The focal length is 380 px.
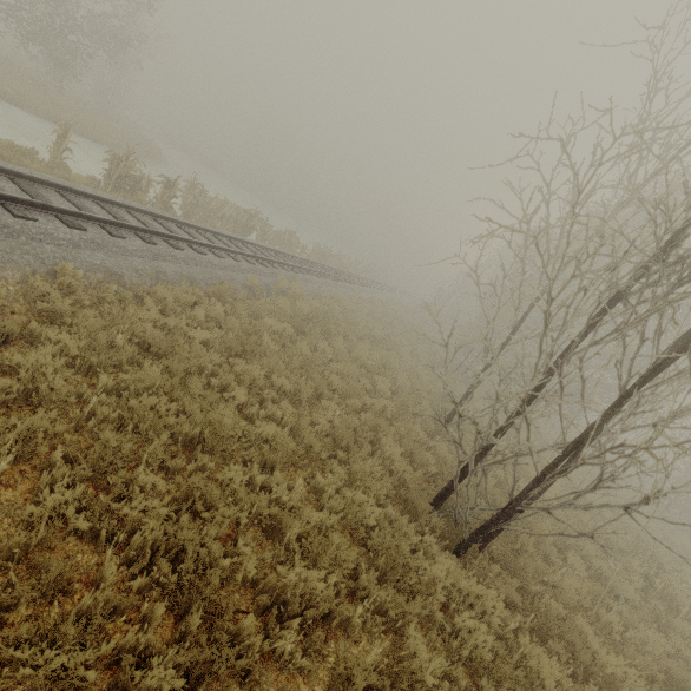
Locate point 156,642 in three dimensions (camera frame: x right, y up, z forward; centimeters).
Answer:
(-163, -254, 323)

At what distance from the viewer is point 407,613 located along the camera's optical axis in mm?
4523

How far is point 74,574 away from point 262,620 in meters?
1.84

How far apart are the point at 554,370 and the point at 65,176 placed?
1400cm

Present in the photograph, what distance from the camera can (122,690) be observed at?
107 inches

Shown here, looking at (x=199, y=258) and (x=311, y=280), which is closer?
(x=199, y=258)

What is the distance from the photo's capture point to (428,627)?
513cm

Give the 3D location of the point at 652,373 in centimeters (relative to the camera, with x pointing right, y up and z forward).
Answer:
(382, -34, 484)

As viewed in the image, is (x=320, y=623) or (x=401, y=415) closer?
(x=320, y=623)

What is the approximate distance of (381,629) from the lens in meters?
4.51

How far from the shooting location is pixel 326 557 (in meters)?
4.58

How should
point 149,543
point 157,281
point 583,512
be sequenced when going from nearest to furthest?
point 149,543
point 157,281
point 583,512

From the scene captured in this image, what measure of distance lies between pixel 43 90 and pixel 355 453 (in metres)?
29.2

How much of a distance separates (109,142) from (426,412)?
25.2m

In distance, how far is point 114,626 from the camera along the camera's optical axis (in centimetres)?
315

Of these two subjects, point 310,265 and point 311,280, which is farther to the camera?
point 310,265

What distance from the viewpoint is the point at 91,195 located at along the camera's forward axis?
946 centimetres

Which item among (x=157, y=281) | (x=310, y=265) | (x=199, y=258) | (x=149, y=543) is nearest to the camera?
(x=149, y=543)

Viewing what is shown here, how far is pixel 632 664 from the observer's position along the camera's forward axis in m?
6.39

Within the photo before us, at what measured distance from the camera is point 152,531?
369cm

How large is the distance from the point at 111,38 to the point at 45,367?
30.9 meters

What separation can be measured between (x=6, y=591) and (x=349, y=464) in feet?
16.7

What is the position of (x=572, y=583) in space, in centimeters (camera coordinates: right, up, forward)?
(444, -465, 765)
